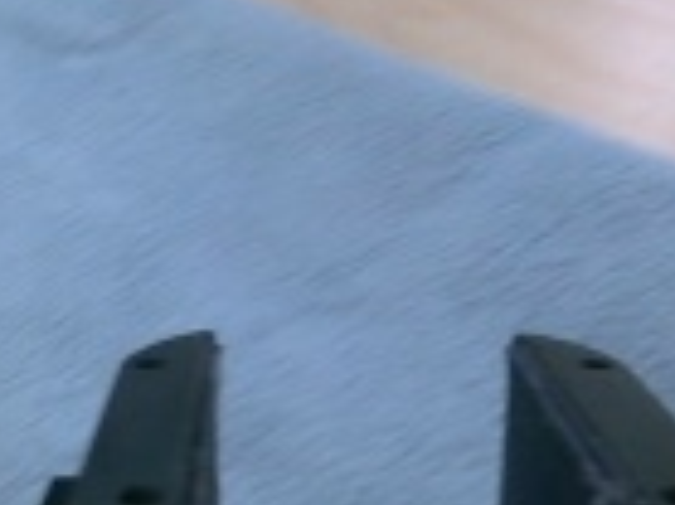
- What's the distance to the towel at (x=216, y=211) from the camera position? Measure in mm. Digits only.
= 282
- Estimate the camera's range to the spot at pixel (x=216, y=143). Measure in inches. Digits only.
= 12.0
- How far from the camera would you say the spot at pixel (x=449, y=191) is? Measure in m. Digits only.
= 0.268
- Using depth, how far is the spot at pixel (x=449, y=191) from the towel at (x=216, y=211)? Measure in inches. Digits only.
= 2.4
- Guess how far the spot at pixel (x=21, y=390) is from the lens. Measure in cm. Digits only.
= 24.4
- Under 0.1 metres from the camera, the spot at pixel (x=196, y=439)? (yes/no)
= Yes
